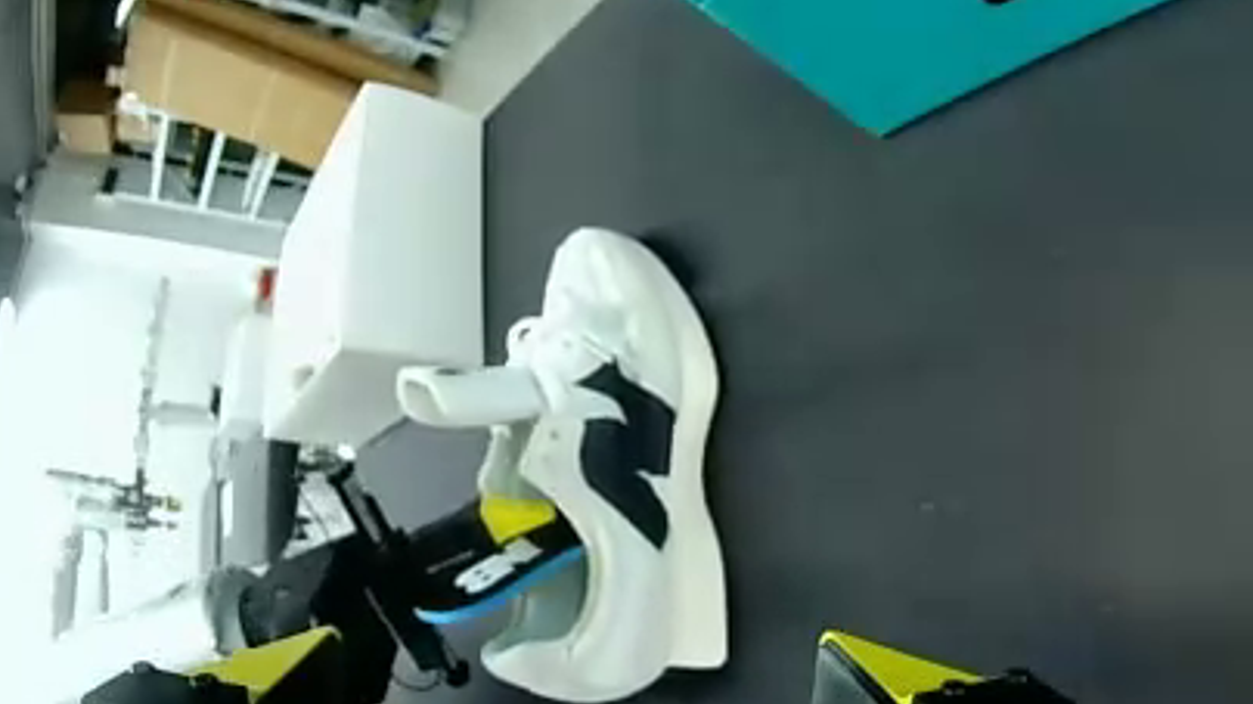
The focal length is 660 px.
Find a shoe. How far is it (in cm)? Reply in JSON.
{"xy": [597, 410], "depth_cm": 34.3}
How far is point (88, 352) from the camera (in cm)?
377.5
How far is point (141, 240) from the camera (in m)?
4.05
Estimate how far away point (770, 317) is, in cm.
34.8
